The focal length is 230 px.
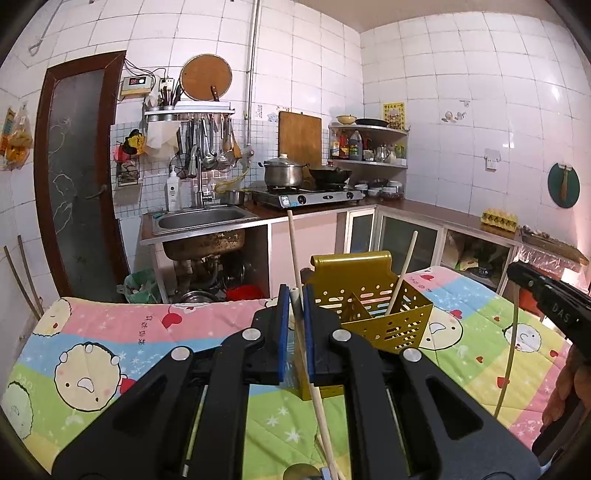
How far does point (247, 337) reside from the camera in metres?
0.074

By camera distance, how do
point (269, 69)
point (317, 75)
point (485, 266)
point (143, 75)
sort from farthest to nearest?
point (317, 75), point (269, 69), point (485, 266), point (143, 75)

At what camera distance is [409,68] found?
1561mm

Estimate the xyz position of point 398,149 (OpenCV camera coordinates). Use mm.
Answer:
(958, -795, 1866)

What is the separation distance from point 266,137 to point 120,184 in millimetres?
1074

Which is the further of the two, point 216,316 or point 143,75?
point 143,75

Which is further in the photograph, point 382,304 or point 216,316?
point 216,316

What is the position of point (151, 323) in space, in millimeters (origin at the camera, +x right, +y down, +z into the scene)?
(-259, 159, 330)

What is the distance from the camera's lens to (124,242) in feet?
3.866

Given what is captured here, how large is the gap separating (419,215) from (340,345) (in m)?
1.534

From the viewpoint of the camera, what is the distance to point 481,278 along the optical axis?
1.048 m

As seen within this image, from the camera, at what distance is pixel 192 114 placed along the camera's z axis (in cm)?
117.9

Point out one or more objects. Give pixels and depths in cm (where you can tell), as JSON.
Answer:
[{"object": "dark wok", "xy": [330, 174], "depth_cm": 151.8}, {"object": "cartoon-print cloth", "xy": [110, 332], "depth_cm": 28.1}, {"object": "gold perforated utensil holder", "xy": [369, 306]}, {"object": "yellow egg carton", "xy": [499, 218]}, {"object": "lidded pot", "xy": [282, 171], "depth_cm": 131.3}, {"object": "gas stove", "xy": [306, 195], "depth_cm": 132.2}]

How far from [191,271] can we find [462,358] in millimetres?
1529

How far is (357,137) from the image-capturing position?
1.881 meters

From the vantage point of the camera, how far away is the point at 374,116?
6.732 ft

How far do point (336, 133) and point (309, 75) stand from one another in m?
0.608

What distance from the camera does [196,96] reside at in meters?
1.185
